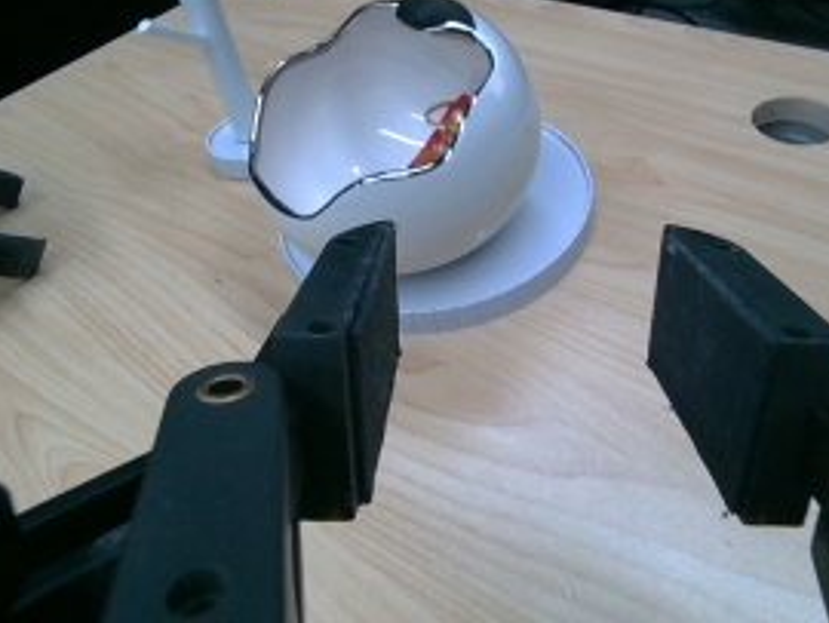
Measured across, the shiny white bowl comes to 0.12 meters.
